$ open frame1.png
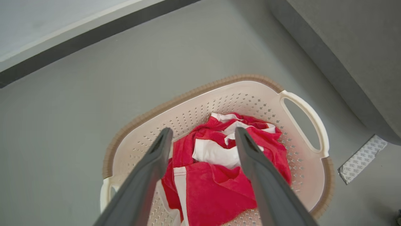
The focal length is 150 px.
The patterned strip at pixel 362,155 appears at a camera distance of 37.7 cm.
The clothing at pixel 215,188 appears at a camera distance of 27.1 cm.
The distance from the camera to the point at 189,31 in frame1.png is 46.4 cm.
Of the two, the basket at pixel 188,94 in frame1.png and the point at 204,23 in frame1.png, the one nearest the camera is the basket at pixel 188,94 in frame1.png.
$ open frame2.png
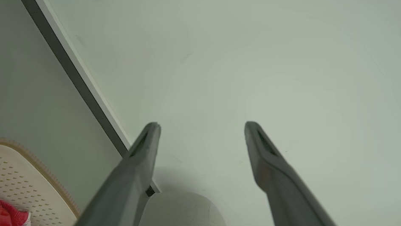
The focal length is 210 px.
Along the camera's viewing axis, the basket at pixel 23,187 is 36.9 cm out.
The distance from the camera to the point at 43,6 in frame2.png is 52.0 cm.
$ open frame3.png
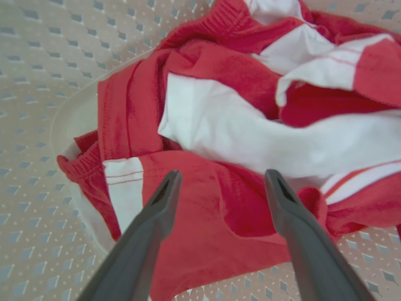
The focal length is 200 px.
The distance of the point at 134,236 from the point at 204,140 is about 7.8 cm.
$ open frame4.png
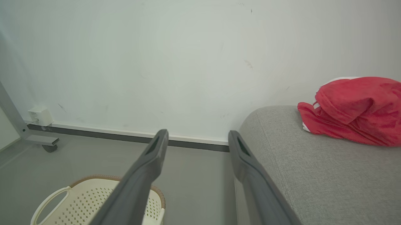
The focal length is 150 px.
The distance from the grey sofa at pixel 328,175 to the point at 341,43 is 49.8 cm.
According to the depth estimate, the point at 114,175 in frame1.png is 20.6 cm from the camera.
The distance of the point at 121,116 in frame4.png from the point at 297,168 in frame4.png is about 75.3 cm.
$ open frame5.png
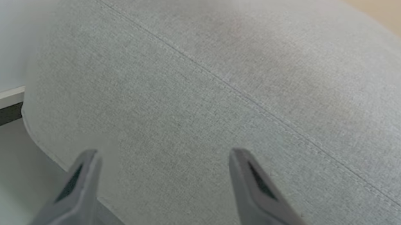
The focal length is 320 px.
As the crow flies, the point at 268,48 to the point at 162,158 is 16.4 cm.
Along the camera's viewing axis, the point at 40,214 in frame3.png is 14.7 cm out.
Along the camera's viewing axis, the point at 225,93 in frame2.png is 62.2 cm out.
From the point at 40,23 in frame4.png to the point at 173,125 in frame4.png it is 68.2 cm.
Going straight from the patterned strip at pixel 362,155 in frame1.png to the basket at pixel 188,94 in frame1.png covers 47.5 cm.
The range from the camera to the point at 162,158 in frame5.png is 32.3 cm.
